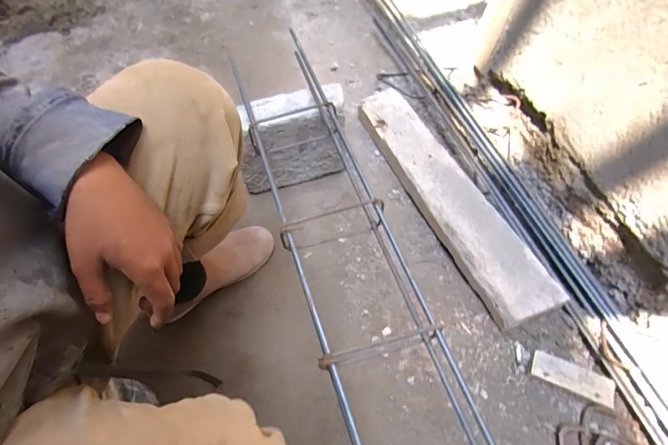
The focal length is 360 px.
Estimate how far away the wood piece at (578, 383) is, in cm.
55.3
